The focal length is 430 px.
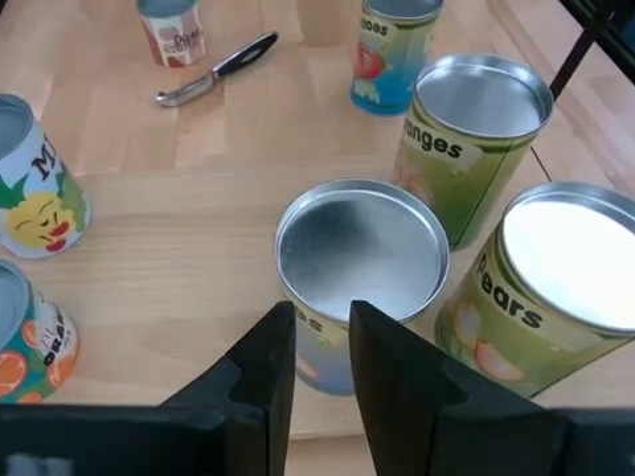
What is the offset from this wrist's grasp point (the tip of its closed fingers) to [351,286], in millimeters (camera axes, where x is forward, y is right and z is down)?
(56, 12, -2)

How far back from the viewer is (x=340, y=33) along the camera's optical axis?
50.9 cm

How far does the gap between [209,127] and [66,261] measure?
0.194 m

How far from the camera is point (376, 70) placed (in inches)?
14.95

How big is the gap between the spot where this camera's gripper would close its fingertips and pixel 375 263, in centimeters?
6.8

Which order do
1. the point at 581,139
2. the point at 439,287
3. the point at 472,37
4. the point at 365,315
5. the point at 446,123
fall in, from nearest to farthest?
1. the point at 365,315
2. the point at 439,287
3. the point at 446,123
4. the point at 581,139
5. the point at 472,37

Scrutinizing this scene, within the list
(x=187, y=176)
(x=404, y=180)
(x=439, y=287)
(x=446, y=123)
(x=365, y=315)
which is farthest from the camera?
(x=187, y=176)

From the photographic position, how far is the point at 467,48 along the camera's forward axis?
0.492 m

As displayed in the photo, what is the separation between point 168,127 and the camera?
0.412 metres

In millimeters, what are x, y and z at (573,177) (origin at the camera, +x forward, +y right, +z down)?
(374, 212, -50)

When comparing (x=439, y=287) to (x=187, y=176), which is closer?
(x=439, y=287)

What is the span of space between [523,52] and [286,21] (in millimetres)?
273

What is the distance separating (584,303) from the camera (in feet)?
0.541

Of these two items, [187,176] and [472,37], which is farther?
[472,37]

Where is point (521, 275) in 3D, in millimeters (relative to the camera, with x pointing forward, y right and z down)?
(170, 78, 14)

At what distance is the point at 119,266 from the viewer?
0.277 metres

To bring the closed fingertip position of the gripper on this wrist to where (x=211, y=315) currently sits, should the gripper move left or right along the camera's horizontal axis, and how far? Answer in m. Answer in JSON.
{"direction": "left", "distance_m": 0.066}

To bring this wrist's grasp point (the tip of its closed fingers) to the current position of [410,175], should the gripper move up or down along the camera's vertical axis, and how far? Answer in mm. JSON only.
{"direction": "up", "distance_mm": 57}

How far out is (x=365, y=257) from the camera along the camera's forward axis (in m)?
0.175

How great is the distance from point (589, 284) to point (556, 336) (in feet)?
0.076

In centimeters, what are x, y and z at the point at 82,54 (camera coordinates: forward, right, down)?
(48.6, -28.0, -21.9)

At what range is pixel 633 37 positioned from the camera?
0.842 m

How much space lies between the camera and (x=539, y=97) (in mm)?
232

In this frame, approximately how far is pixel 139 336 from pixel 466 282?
188 millimetres

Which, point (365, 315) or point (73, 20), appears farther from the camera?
point (73, 20)

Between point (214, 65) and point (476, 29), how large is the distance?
0.307 m

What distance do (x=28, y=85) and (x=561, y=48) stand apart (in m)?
0.594
